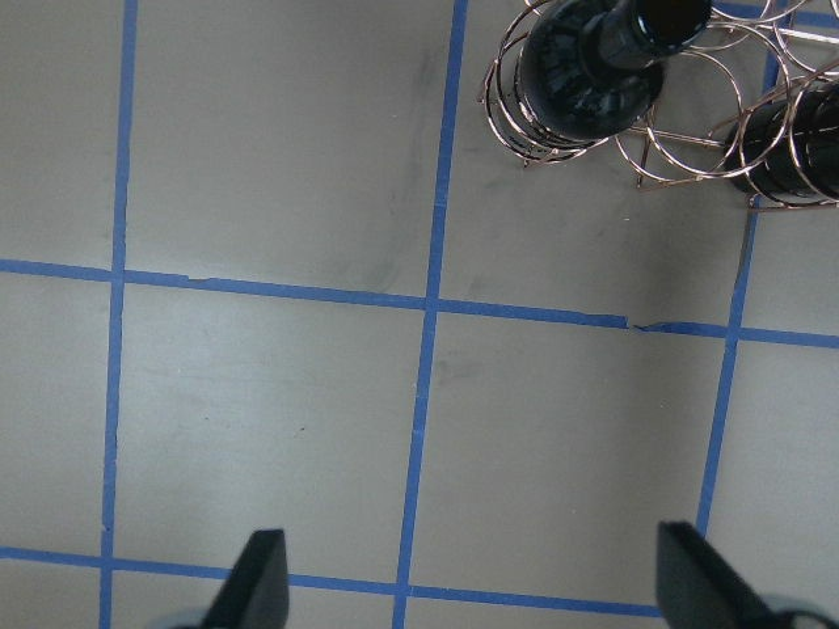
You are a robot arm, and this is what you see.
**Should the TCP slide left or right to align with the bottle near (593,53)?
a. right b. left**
a

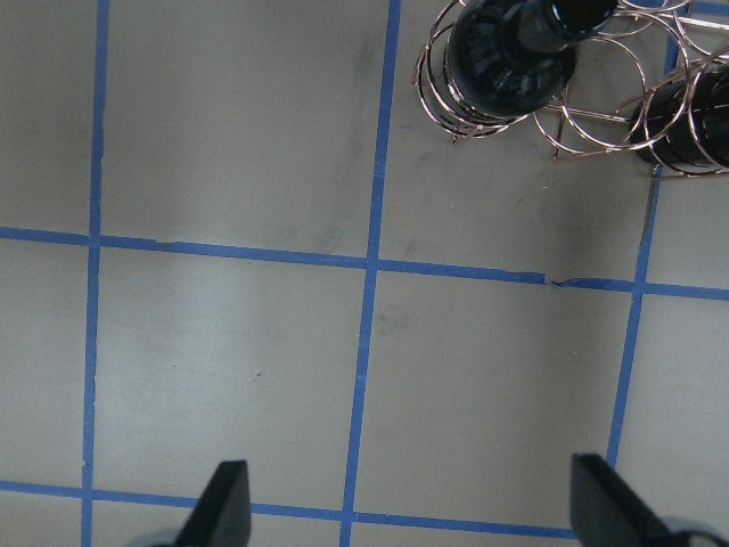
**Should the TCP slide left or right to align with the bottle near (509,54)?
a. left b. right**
b

